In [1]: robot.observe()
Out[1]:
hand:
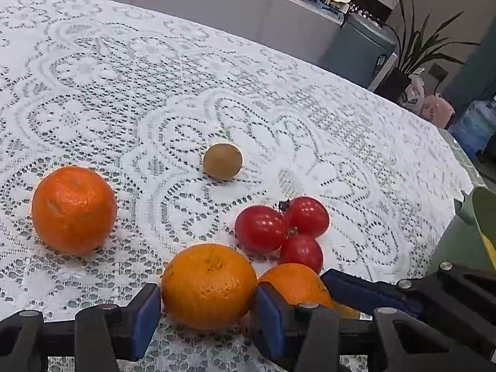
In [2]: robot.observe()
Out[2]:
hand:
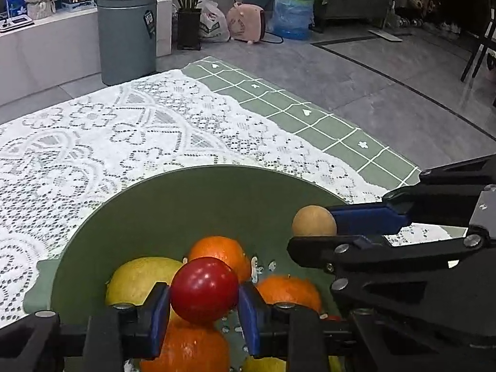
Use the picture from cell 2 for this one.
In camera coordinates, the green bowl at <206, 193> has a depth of 0.250 m.
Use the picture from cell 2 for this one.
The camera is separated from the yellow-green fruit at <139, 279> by 0.198 m.
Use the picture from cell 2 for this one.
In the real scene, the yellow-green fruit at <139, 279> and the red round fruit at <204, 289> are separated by 0.065 m, point to point.
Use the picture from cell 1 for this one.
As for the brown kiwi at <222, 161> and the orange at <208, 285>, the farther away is the brown kiwi.
